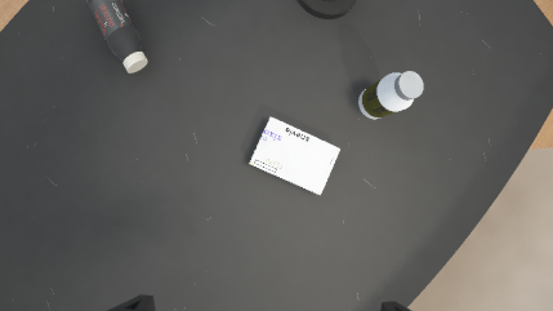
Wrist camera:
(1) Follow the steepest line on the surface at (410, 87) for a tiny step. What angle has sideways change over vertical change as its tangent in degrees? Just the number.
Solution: 89
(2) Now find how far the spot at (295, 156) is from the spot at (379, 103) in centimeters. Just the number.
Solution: 11.9
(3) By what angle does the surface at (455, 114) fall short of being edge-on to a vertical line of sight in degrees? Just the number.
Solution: 90
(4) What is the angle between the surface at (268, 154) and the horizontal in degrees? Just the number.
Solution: 0
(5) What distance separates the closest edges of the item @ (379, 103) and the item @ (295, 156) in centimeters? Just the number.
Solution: 6.4
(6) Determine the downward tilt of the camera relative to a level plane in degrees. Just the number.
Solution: 84
